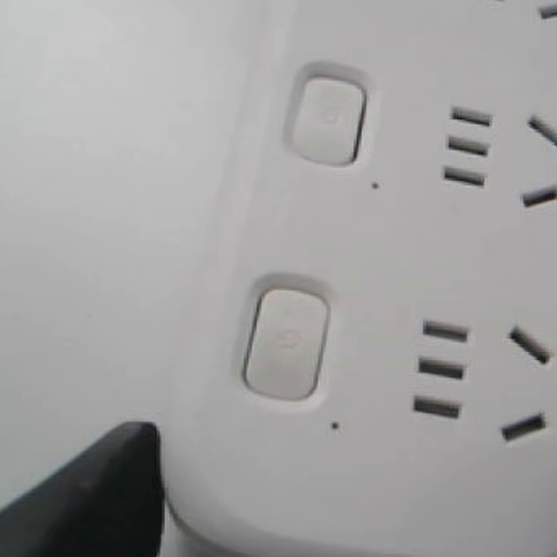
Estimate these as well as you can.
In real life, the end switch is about 1.8 cm long.
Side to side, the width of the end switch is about 1.1 cm.
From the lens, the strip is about 13.2 cm away.
